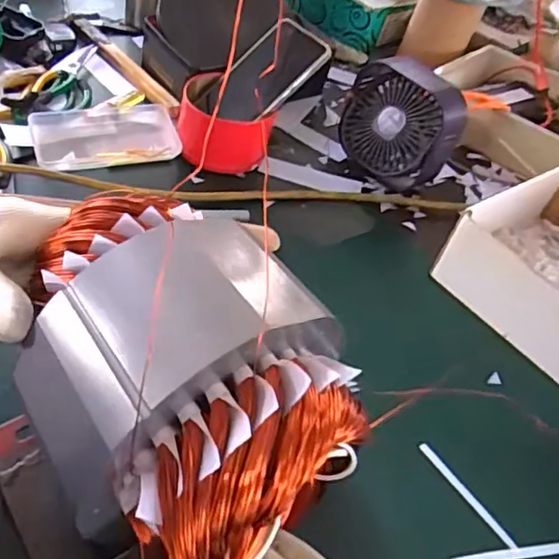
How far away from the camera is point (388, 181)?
0.67 meters

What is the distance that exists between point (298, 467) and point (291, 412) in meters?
0.02

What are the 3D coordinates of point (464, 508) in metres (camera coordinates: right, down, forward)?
(0.115, 0.148, 0.440)

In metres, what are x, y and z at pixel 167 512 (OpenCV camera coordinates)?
(-0.047, 0.091, 0.237)

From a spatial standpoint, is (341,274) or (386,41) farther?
(386,41)

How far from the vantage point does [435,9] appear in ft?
2.79

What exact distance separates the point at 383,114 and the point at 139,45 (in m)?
0.38

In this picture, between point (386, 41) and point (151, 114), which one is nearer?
point (151, 114)

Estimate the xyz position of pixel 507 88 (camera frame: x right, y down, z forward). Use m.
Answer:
(0.285, -0.253, 0.807)

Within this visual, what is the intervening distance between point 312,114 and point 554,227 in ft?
0.98

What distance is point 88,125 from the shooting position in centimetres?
60.6

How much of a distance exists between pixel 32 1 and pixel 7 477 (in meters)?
0.79

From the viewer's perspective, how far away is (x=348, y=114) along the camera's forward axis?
2.214 feet

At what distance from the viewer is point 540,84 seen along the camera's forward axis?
81.3cm

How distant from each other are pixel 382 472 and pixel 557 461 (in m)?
0.14

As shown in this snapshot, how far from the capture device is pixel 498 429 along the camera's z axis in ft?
1.60

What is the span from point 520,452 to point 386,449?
0.10m

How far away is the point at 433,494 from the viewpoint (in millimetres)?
441

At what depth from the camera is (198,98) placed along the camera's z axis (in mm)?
634

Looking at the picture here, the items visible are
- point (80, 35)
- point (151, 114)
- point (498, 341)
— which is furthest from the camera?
point (80, 35)

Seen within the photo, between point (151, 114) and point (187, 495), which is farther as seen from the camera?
point (151, 114)

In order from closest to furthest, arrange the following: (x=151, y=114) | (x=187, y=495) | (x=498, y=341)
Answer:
1. (x=187, y=495)
2. (x=498, y=341)
3. (x=151, y=114)

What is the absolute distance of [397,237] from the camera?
24.69 inches
